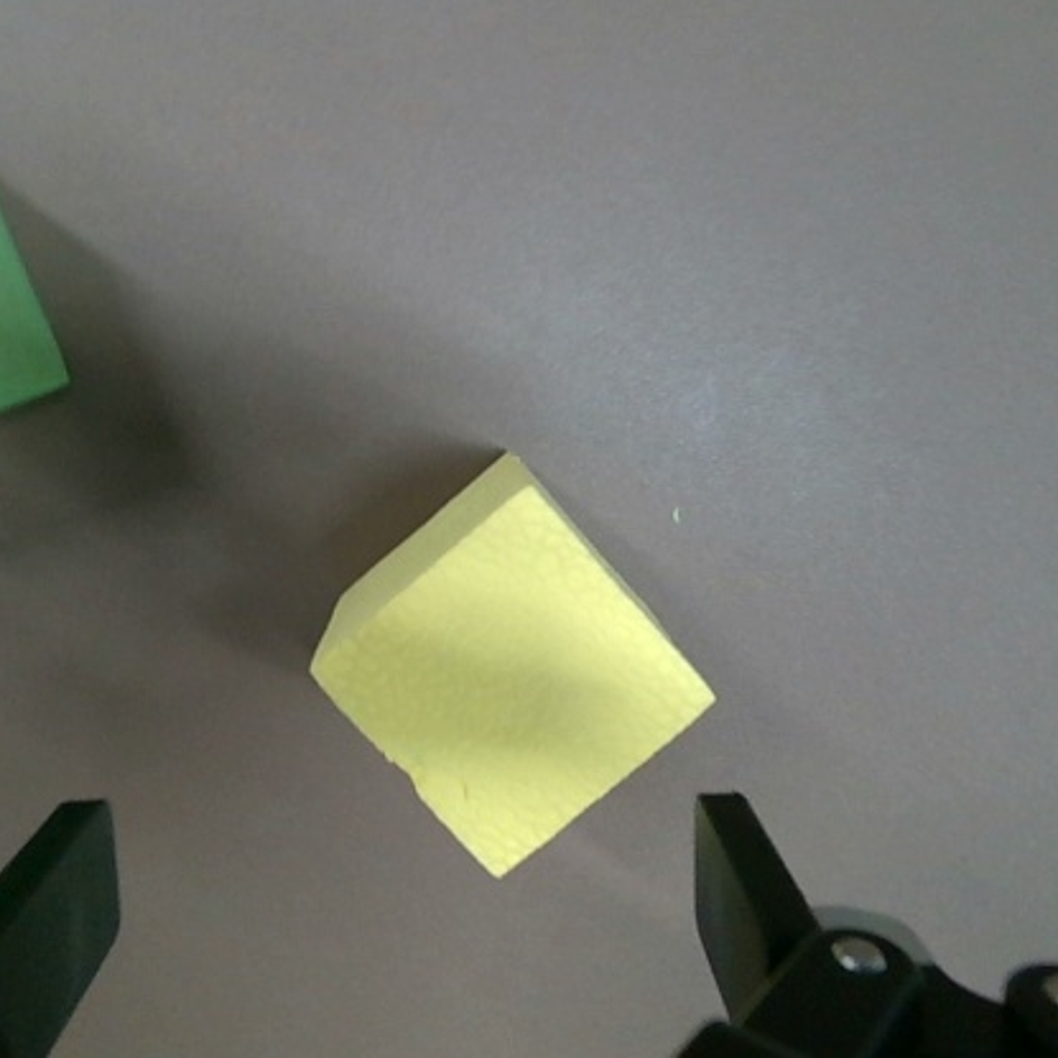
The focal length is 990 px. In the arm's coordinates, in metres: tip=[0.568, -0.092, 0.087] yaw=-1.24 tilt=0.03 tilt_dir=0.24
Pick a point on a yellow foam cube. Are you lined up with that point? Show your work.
Yellow foam cube: at (493, 656)
Where the gripper would land: (415, 746)
Error right in the picture ≈ 0.015 m
Error up in the picture ≈ 0.017 m
Picture right, in the arm's axes = (cos(yaw), sin(yaw)) = (cos(-1.24), sin(-1.24)) = (0.325, -0.946)
Picture up, in the arm's axes = (-sin(yaw), cos(yaw)) = (0.946, 0.325)
Move = error right × picture right + error up × picture up = 0.015 × (0.325, -0.946) + 0.017 × (0.946, 0.325) = (0.021, -0.009) m
Goal = tip + move = (0.568, -0.092) + (0.021, -0.009) = (0.589, -0.101) m
Length of the move = √(0.021² + (-0.009)²) = 0.023 m
Lined up (within 0.02 m)? 0.023 ≥ 0.02, so no
